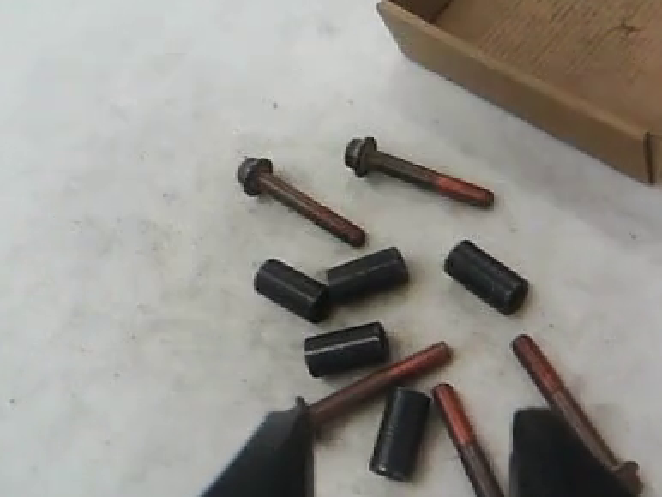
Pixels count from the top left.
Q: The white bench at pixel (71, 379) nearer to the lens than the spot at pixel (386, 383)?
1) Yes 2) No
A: 2)
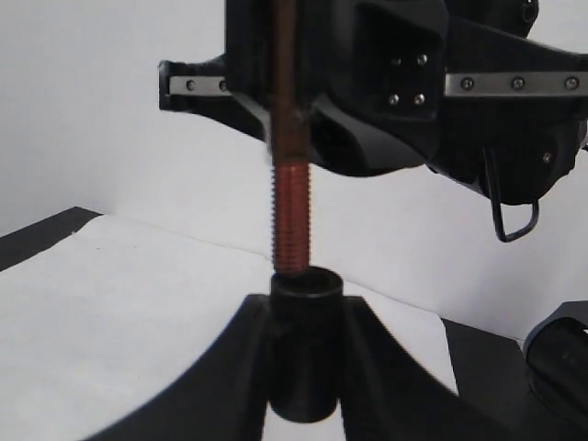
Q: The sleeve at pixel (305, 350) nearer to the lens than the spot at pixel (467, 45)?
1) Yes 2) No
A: 1)
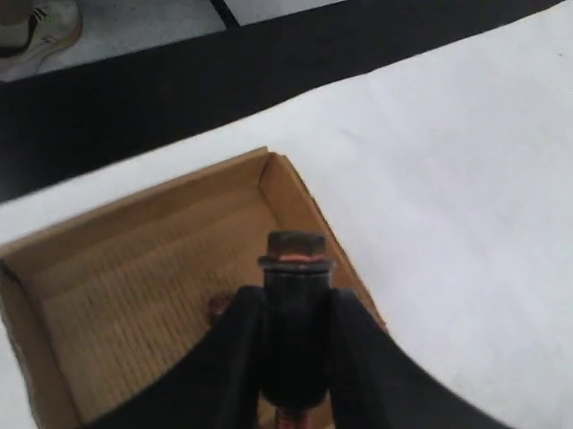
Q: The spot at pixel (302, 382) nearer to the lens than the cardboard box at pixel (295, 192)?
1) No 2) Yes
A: 2)
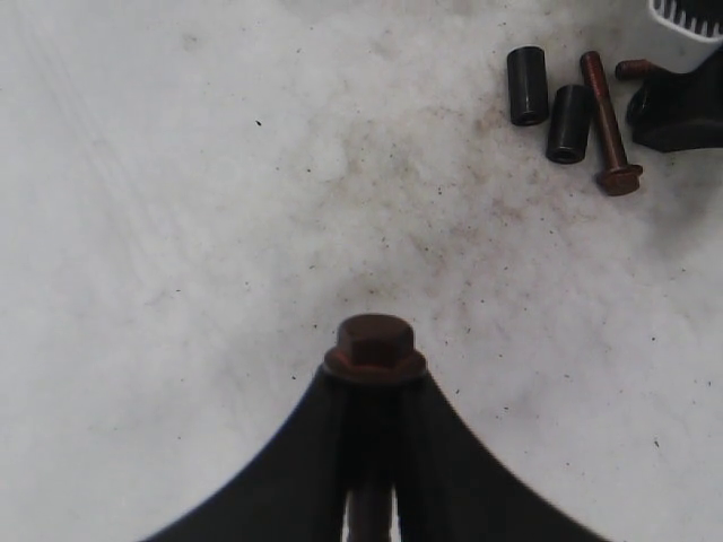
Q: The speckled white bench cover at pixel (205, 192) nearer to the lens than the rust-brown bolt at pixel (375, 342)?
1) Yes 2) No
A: 2)
